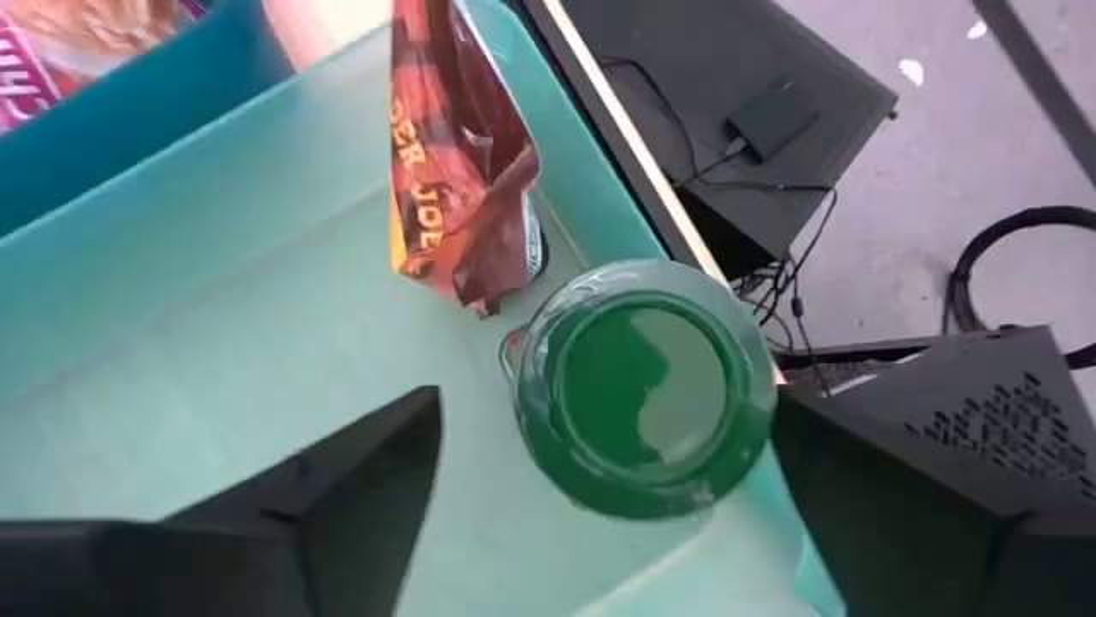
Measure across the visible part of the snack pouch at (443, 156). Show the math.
Real size ≈ 2.6 cm
Edge pixels: (391, 156), (538, 156)
Apparent size = 538 − 391 = 147 px
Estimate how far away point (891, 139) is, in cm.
112.3
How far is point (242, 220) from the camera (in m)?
0.172
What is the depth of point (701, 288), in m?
0.093
